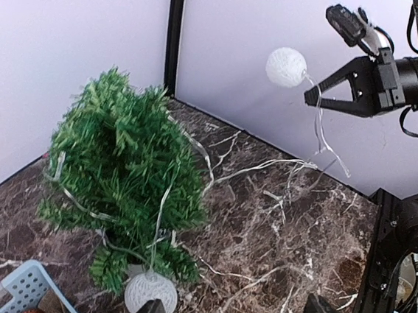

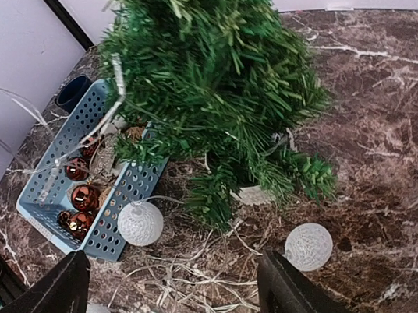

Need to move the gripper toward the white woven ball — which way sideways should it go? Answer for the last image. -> Left
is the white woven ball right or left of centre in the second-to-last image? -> Right
